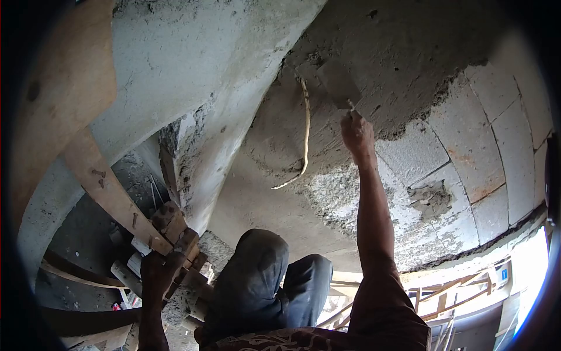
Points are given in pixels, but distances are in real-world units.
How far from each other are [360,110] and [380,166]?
212 millimetres

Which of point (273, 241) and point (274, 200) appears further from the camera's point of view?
point (274, 200)

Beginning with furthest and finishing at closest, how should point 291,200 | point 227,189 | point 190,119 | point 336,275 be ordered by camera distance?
point 336,275 > point 227,189 > point 291,200 > point 190,119

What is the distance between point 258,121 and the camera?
658 mm

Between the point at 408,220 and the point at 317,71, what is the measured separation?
663 mm

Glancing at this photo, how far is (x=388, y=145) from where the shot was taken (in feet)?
1.606

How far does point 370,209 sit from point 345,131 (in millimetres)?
177

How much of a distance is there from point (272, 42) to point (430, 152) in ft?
1.773

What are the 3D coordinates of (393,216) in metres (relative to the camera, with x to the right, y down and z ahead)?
(0.456, 0.159, 0.644)

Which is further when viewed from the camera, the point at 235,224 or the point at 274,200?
the point at 235,224

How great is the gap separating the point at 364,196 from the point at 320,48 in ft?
1.310

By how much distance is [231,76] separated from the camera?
0.314 meters

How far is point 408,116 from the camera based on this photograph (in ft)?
1.280

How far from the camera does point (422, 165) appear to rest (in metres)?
0.461

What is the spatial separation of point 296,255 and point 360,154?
1.141 m

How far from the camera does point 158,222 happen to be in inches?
10.84

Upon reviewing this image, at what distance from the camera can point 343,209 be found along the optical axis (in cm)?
77.0

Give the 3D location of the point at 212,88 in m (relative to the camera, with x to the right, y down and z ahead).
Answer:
(-0.139, -0.172, 0.293)

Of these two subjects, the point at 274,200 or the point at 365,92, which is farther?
the point at 274,200

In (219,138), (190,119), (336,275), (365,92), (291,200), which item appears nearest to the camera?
(190,119)

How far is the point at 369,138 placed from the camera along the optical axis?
13.95 inches

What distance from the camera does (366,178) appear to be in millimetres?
342

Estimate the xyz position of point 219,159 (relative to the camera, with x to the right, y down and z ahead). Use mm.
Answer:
(-260, -76, 677)
